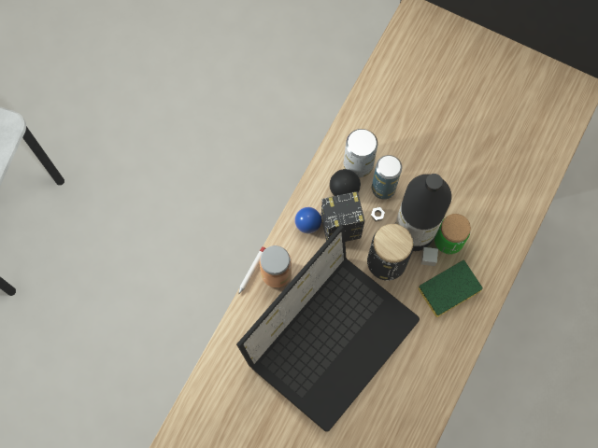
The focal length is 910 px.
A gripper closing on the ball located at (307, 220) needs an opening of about 0.05 m.
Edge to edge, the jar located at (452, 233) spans 0.06 m.
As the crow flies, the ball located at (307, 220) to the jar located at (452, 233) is 0.30 m.
